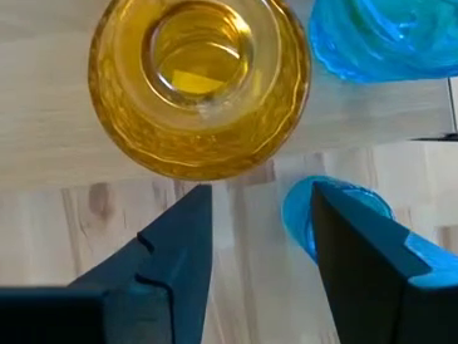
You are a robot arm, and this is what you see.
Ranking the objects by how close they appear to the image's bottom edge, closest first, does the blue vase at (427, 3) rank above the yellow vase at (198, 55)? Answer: no
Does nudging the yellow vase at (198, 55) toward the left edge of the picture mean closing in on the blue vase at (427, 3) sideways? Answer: no
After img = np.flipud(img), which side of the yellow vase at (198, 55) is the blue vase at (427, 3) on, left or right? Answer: right
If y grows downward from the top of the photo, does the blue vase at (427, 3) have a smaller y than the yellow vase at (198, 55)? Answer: yes
